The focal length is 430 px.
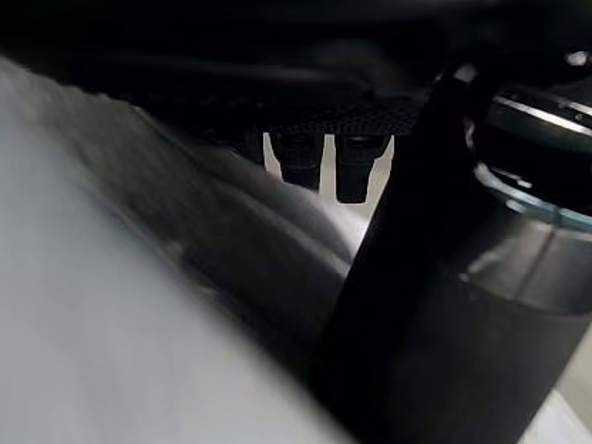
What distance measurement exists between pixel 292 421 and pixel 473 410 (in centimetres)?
3.2

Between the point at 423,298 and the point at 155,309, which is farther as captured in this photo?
the point at 155,309

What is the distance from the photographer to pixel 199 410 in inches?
3.35

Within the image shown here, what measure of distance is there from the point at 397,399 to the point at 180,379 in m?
0.043

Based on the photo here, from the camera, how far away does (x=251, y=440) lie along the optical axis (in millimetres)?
79

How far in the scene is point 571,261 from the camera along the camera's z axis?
0.186ft

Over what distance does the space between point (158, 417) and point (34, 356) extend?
27mm

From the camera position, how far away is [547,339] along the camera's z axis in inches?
2.42

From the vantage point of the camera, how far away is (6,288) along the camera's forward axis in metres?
0.102

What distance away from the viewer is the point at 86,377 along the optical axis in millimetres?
94

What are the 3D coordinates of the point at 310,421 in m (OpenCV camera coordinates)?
(0.003, 0.037, 0.081)

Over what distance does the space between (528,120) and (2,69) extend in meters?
0.148

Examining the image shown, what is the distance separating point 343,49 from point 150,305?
0.070 m

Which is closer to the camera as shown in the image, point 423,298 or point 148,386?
point 423,298

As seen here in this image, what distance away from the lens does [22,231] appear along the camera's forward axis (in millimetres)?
113

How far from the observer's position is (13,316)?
98 millimetres

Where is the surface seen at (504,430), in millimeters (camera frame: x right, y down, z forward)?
(36, 36, 71)

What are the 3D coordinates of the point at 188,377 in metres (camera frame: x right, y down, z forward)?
(-0.021, 0.030, 0.089)

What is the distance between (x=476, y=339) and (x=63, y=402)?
80 mm

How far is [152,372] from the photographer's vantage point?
0.298 ft

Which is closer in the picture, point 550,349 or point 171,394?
point 550,349
